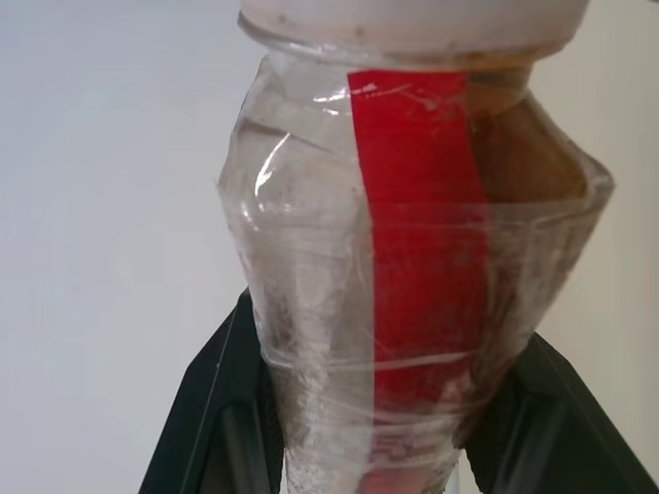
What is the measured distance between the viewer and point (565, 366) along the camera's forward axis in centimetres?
7.0

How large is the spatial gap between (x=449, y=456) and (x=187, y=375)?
0.048 m

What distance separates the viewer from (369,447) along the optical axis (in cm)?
6.7

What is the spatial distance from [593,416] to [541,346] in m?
0.013

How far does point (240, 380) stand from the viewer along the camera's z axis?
2.43 inches

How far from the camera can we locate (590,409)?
65mm

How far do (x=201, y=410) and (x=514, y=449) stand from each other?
0.164 feet

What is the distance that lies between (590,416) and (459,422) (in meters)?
0.020

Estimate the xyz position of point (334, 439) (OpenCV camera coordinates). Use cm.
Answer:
(0.1, 3.1, 6.7)

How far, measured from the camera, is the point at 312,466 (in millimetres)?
72

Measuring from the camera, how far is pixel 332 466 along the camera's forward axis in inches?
2.76

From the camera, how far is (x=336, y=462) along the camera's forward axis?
2.73 inches

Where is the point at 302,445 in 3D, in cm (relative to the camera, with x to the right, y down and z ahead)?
(-0.5, 3.4, 7.0)

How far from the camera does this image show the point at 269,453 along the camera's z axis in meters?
0.067

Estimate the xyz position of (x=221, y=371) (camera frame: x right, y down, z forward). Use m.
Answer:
(-0.017, 0.019, 0.063)

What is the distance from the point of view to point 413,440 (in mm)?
67
